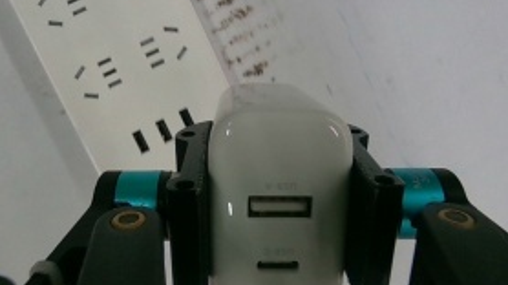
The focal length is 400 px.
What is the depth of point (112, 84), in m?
0.212
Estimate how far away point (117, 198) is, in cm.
8.4
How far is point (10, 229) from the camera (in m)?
0.246
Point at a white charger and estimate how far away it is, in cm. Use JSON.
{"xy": [282, 143], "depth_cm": 8.3}
